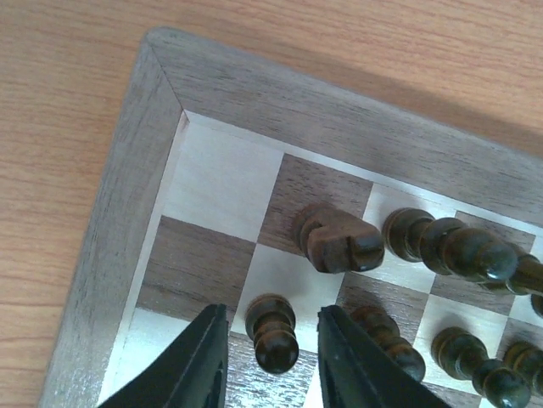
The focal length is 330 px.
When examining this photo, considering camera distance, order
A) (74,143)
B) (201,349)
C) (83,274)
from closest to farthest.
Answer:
(201,349) < (83,274) < (74,143)

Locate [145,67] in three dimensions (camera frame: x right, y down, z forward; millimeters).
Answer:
(-37, -41, 99)

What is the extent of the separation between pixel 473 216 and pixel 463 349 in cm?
4.3

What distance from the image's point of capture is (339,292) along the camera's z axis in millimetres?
109

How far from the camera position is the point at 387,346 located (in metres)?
0.090

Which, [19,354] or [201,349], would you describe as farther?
[19,354]

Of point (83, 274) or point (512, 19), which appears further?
point (512, 19)

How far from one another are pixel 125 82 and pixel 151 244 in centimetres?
6.3

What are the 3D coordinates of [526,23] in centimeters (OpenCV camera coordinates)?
(10.4, -7.3, 13.4)

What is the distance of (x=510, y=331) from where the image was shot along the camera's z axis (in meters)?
0.115

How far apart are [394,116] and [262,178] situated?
4.7 cm

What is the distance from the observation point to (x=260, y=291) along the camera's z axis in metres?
0.106

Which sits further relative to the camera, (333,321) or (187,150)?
(187,150)

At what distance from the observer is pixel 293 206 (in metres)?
0.106

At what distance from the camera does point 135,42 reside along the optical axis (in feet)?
0.400

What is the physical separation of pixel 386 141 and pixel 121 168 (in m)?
0.084

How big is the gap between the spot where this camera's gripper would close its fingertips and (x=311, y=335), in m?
0.020

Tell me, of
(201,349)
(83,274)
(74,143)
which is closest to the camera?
(201,349)

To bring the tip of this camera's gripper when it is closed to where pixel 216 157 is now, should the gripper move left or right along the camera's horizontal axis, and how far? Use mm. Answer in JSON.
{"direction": "left", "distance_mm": 17}

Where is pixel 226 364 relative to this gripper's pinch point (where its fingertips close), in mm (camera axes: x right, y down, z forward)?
(-14, 11, 1)

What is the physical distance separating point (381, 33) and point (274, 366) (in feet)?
0.409

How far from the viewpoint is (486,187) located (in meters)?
0.111

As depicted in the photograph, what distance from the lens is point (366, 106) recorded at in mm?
106

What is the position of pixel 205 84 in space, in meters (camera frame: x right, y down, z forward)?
(-0.019, -0.037, 0.101)

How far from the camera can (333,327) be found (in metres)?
0.080

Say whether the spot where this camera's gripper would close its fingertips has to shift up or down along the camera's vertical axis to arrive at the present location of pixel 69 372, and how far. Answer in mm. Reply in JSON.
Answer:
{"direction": "down", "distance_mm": 18}
